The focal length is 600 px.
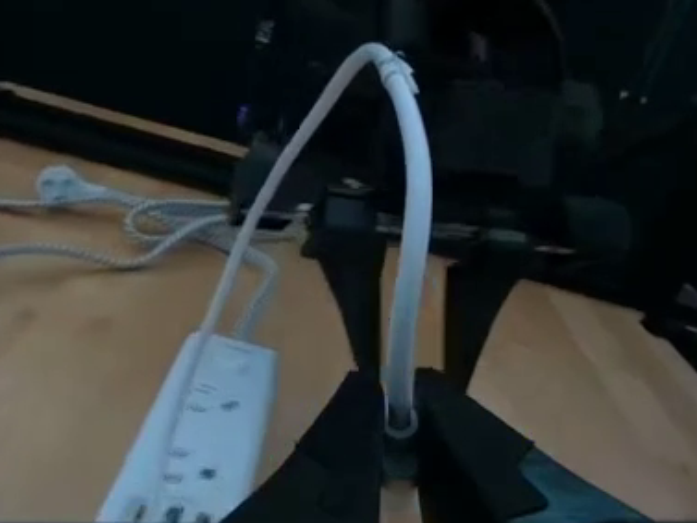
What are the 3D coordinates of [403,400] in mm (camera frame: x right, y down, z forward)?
(8, 21, 92)

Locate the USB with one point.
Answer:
(413,194)

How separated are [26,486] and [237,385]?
95mm

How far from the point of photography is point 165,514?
0.199 metres

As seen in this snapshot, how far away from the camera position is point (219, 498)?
0.213 meters

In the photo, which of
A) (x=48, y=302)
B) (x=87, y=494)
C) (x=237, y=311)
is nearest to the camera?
(x=87, y=494)

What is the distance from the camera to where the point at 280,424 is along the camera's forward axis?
32.1cm

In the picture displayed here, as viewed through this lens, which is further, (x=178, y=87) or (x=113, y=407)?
(x=178, y=87)

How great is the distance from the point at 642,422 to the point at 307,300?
0.264m

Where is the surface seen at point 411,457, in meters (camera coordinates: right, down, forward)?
(0.010, 0.031, 0.092)

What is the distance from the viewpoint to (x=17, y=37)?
3.386ft

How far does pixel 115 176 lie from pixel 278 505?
54.3cm

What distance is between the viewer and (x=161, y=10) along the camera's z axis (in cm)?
102.0

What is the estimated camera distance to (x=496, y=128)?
0.227 metres

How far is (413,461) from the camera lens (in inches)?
3.60

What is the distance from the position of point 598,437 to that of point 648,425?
2.34 inches

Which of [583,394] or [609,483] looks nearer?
[609,483]

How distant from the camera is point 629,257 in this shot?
640 mm
